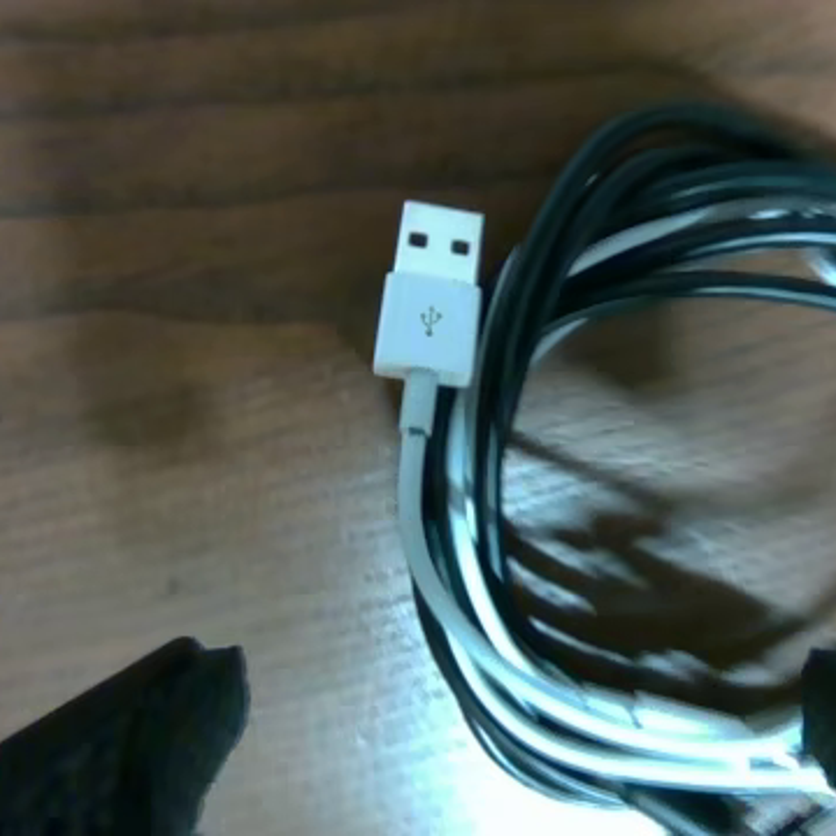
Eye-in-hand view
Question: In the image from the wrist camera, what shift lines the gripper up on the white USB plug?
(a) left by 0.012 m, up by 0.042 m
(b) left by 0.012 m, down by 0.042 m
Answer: a

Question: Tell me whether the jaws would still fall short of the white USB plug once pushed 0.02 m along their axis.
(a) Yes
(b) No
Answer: a

